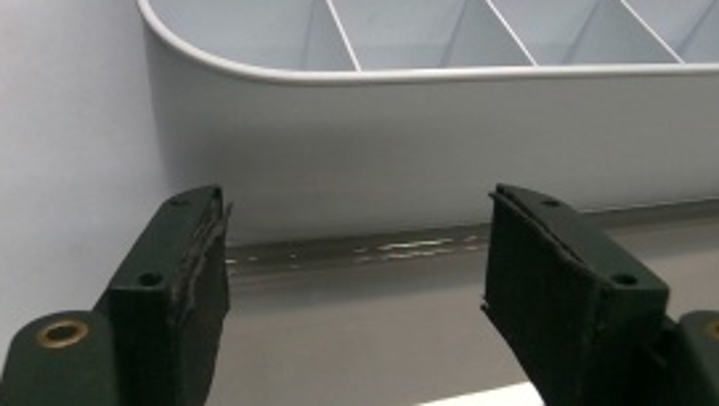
The camera depth at the white divided organizer at [478, 128] is 16.7cm.
In terms of distance to the camera, between the point at [163, 250] and the point at [325, 120] the larger belongs to the point at [325, 120].
The 3D distance between the point at [325, 120] and the point at [529, 224] comes to 6.9cm.
Judging by eye, the point at [94, 83] is 22.4cm from the camera.
In the depth comparison of the point at [529, 224] and the point at [54, 144], the closer one is the point at [529, 224].
Judging by eye, the point at [309, 27] is 20.9cm from the camera.
The distance between the lens and the point at [263, 35] is 20.8cm.
